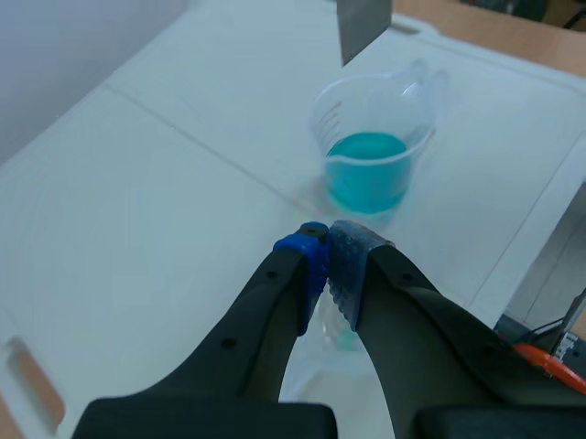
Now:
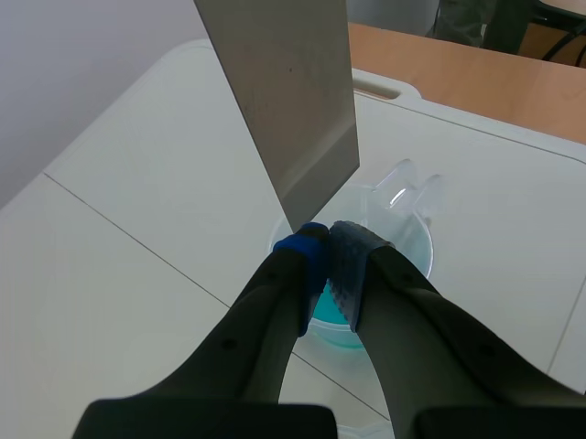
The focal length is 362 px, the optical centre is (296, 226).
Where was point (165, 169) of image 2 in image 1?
[212, 83]
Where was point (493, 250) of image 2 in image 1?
[485, 150]
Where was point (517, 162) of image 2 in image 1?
[515, 86]
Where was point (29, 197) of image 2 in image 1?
[92, 101]
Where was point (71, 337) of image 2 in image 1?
[132, 205]
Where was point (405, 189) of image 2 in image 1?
[416, 83]
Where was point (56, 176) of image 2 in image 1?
[115, 86]
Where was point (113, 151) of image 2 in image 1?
[166, 67]
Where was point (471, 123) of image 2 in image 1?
[479, 55]
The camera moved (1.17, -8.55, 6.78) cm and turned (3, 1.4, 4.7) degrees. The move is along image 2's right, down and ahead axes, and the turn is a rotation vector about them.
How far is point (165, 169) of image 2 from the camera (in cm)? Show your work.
Same point in image 1: (212, 83)
Lens distortion: small
Without the rotation = (212, 83) rotated by (-3, -1.4, -4.7) degrees = (194, 111)
Disparity in y = 111 − 169 = -58 px
Pixels from centre = 111 − 226 = -115 px
Depth = (focal length × move down − pixels from centre × move ahead) / disparity = (362 × (-8.55) − (-115) × 6.78) / (-58) = (-3095.1 − (-779.7)) / (-58) = -2315.4 / (-58) = 39.9 cm
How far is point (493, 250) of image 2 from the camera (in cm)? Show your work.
Same point in image 1: (485, 150)
Lens distortion: small
Without the rotation = (485, 150) rotated by (-3, -1.4, -4.7) degrees = (466, 156)
Disparity in y = 156 − 250 = -94 px
Pixels from centre = 156 − 226 = -70 px
Depth = (focal length × move down − pixels from centre × move ahead) / disparity = (362 × (-8.55) − (-70) × 6.78) / (-94) = (-3095.1 − (-474.6)) / (-94) = -2620.5 / (-94) = 27.9 cm
